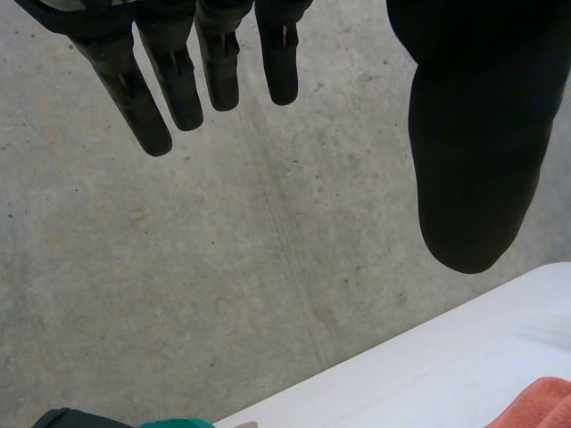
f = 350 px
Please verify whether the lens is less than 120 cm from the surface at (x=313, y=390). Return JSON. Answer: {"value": true}
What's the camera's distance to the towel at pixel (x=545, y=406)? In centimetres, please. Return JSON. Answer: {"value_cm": 35}
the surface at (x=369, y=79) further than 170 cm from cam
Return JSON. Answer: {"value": false}
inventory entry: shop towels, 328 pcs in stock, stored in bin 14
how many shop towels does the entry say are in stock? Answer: 328 pcs
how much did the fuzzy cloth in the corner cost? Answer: can't tell from a photo
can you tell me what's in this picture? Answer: black robot fingers reach in from the top over a bare grey floor, with the edge of a white surface and a bit of orange-red cloth at the lower right and something green and dark at the bottom left.
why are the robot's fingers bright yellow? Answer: they aren't yellow, the fingers are black.
